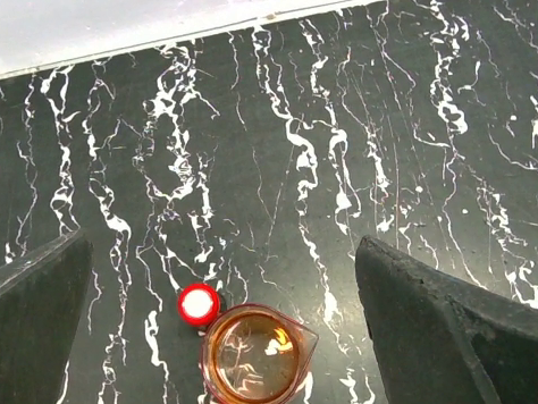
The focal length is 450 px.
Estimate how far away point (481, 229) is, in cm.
44.2
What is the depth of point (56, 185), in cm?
52.0
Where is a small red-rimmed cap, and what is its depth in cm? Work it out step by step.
Position in the image: (199, 303)
Edge pixels: (183, 320), (214, 289)
Size in the image = √((214 - 183)² + (320 - 289)²) = 44 px
Real size ≈ 3.6 cm
Distance from the camera = focal length · real size / size in the image = 450 · 3.6 / 44 = 36.8 cm
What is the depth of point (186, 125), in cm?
52.9
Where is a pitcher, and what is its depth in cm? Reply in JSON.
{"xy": [257, 358], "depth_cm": 42.4}
